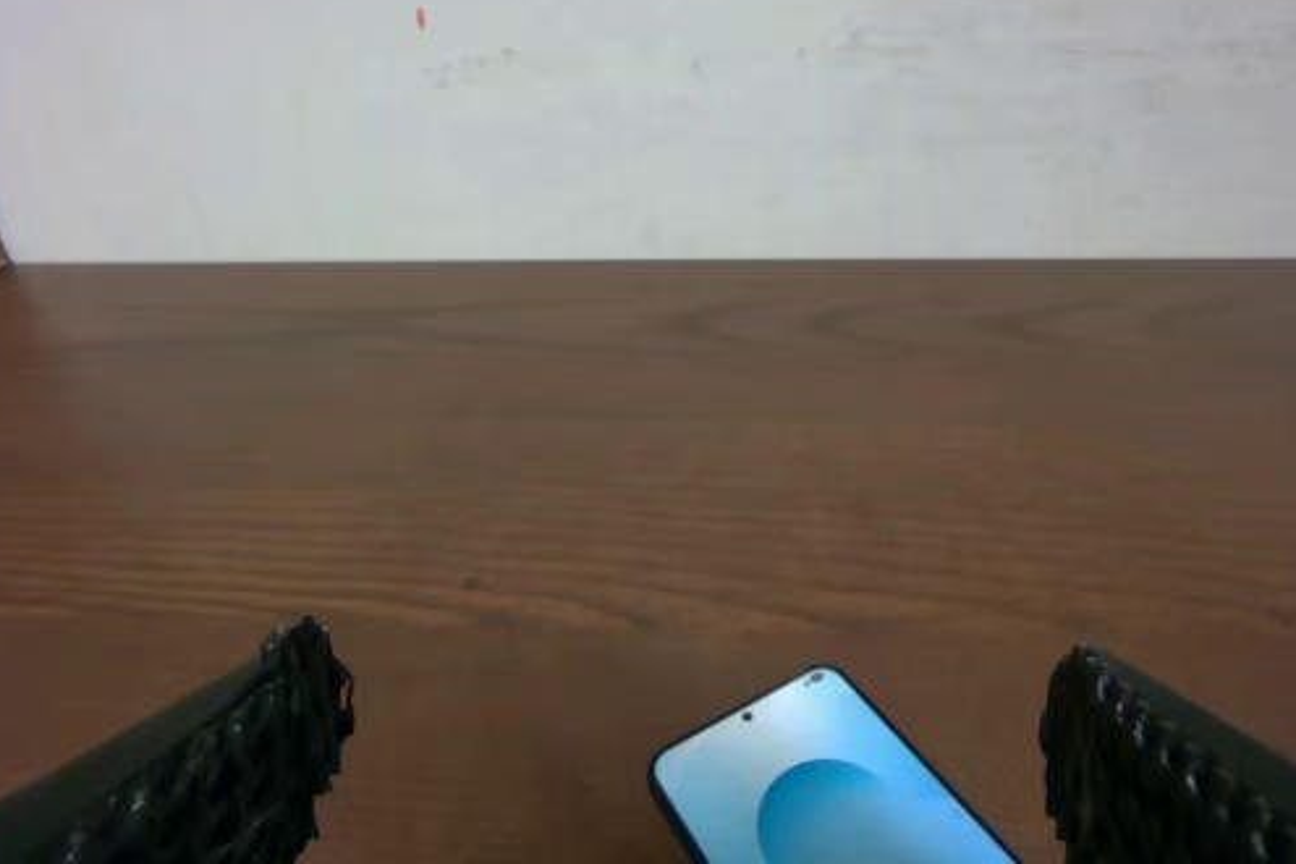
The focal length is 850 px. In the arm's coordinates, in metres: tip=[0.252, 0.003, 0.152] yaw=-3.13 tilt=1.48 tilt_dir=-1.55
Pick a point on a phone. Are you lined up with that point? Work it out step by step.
Phone: at (797, 784)
Going straight down, the gripper lands: below the picture
Error right in the picture ≈ 0.028 m
Error up in the picture ≈ 0.093 m
Picture right, in the arm's axes = (cos(yaw), sin(yaw)) = (cos(-3.13), sin(-3.13)) = (-1.000, -0.012)
Picture up, in the arm's axes = (-sin(yaw), cos(yaw)) = (0.012, -1.000)
Move = error right · picture right + error up · picture up = 0.028 · (-1.000, -0.012) + 0.093 · (0.012, -1.000) = (-0.027, -0.093) m
New position = tip + move = (0.252, 0.003) + (-0.027, -0.093) = (0.225, -0.090) m
Distance to move = √((-0.027)² + (-0.093)²) = 0.097 m
Lined up (within 0.02 m)? 0.097 ≥ 0.02, so no
